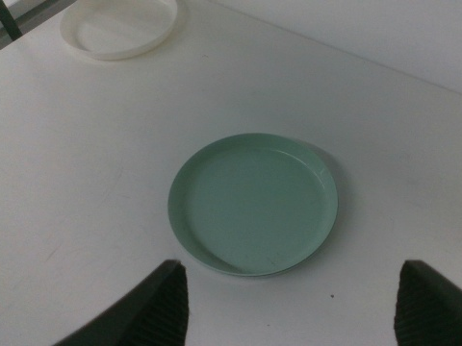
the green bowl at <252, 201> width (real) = 18 cm
